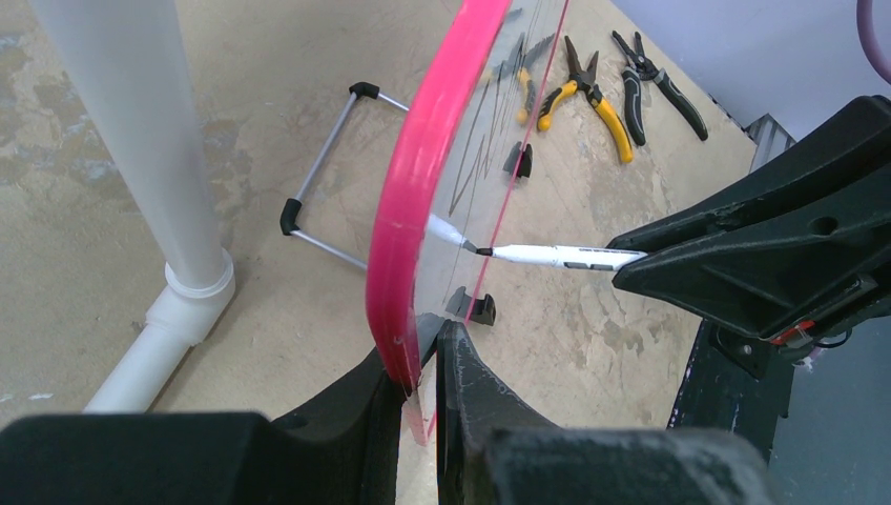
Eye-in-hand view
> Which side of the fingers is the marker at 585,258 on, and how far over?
Right 2.6 inches
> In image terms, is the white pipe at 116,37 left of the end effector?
Yep
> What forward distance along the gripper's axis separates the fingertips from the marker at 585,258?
2.0 inches
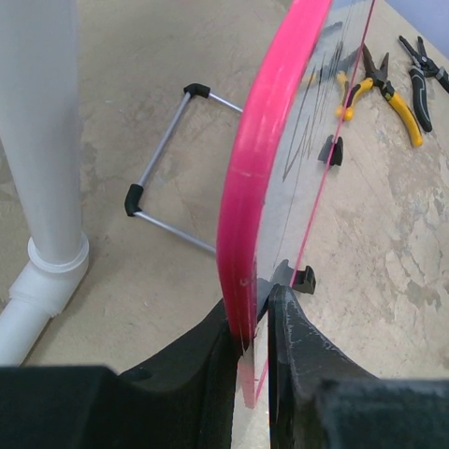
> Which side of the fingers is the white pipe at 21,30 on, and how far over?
Left 2.4 inches
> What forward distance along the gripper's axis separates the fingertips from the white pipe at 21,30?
1.0 inches
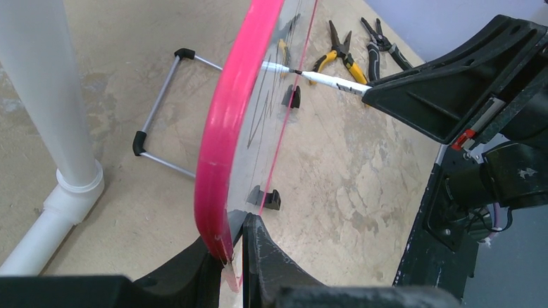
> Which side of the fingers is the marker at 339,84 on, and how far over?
Right 3.4 inches
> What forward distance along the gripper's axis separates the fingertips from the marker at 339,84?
6.3 inches
